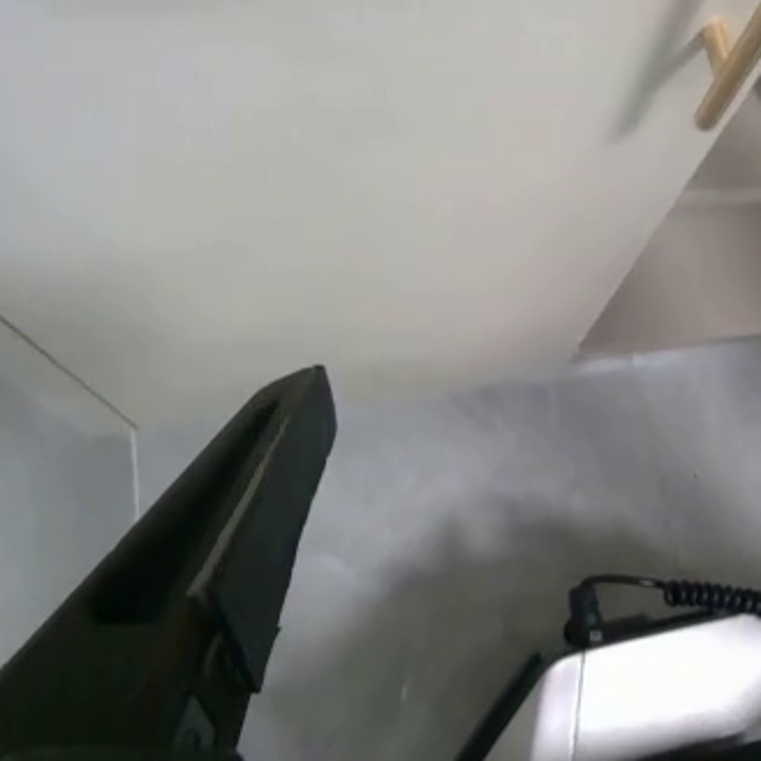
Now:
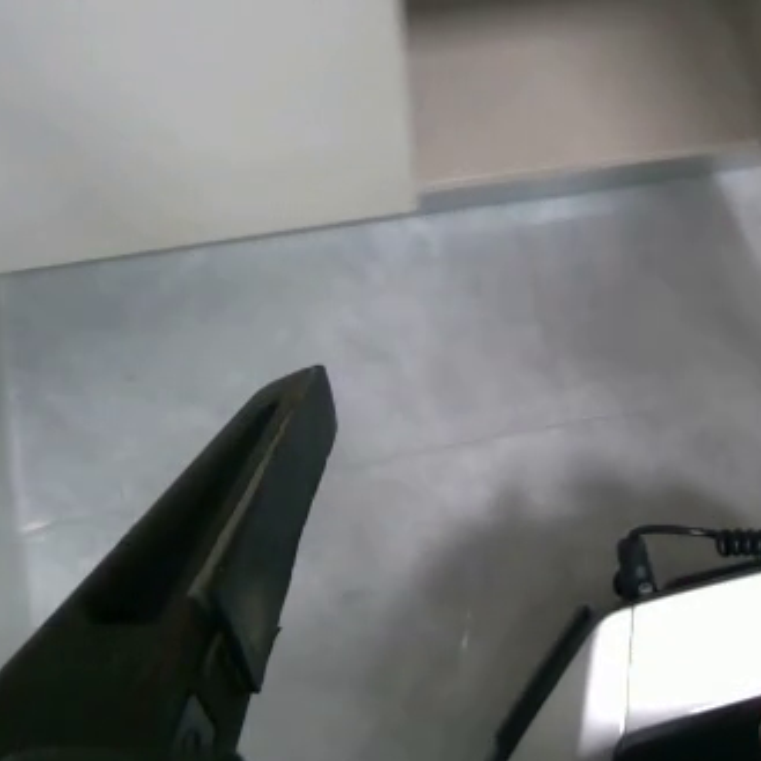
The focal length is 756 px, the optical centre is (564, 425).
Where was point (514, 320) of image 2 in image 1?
[628, 469]
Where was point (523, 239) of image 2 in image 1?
[638, 391]
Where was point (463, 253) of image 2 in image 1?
[582, 403]
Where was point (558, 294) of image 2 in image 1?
[668, 445]
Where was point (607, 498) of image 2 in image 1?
hidden
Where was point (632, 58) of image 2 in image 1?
out of view
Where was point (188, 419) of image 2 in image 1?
[316, 563]
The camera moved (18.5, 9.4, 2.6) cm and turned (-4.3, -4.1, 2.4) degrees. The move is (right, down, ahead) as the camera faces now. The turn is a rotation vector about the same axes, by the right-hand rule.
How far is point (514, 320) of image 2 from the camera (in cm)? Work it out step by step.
Match in image 1: (628, 469)
Lens distortion: small
With the camera's turn undone = (628, 469) rotated by (4.3, 4.1, -2.4) degrees = (683, 408)
Disparity in x = 683 - 514 = 169 px
Pixels from centre = 683 - 564 = 119 px
Depth = (focal length * move right - pixels from centre * move ahead) / disparity = (756 * 18.5 - 119 * 2.6) / 169 = (13986 - 309.4) / 169 = 13676.6 / 169 = 80.9 cm
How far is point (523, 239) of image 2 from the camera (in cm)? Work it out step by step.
Match in image 1: (638, 391)
Lens distortion: small
With the camera's turn undone = (638, 391) rotated by (4.3, 4.1, -2.4) degrees = (691, 329)
Disparity in x = 691 - 523 = 168 px
Pixels from centre = 691 - 564 = 127 px
Depth = (focal length * move right - pixels from centre * move ahead) / disparity = (756 * 18.5 - 127 * 2.6) / 168 = (13986 - 330.2) / 168 = 13655.8 / 168 = 81.3 cm
